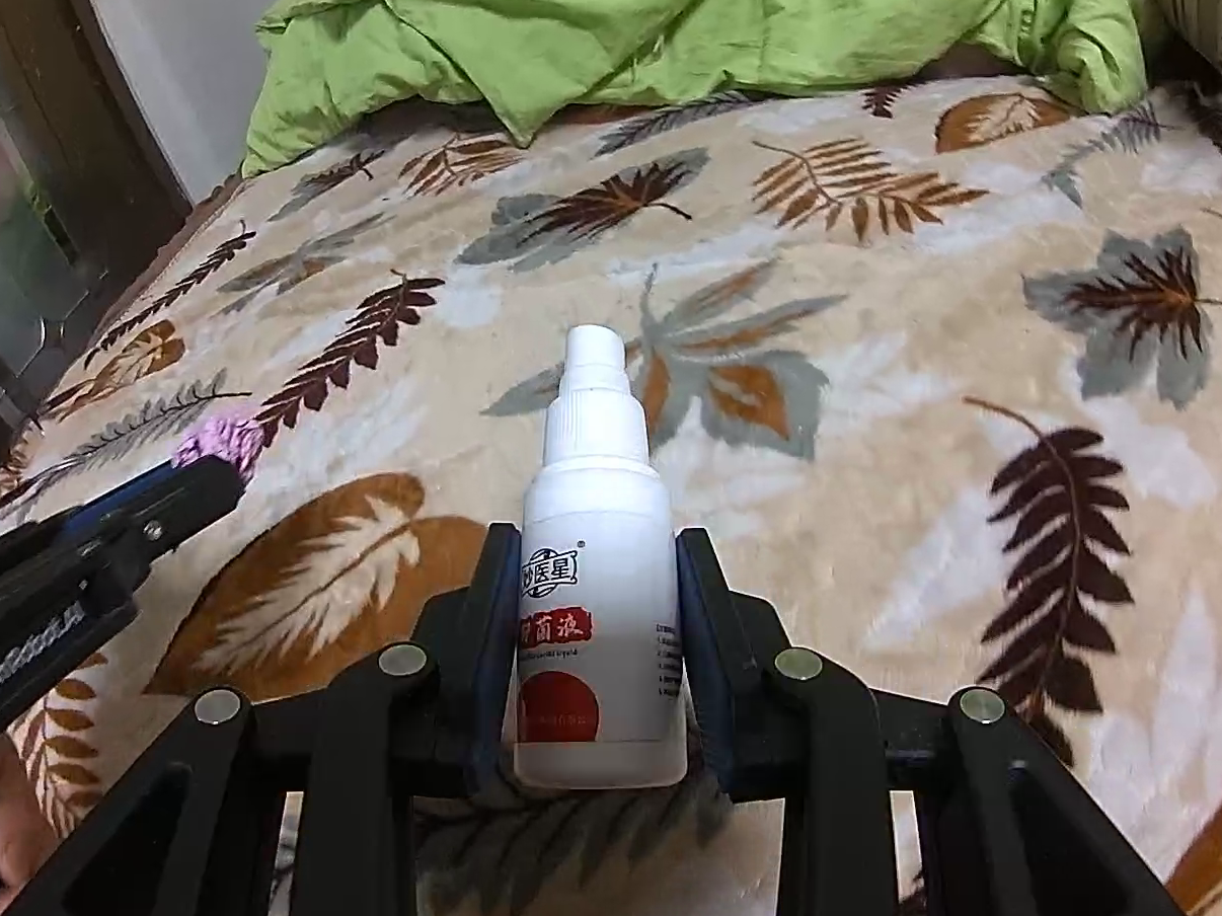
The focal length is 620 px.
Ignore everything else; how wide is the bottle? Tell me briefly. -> About 0.027m, judging by the image.
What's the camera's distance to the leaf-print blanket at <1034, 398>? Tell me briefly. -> I'd say 0.216m.
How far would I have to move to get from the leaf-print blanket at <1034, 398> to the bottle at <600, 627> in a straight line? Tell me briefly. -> My estimate is 0.223m.
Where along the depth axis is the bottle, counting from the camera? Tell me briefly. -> The bottle sits about 0.097m away.
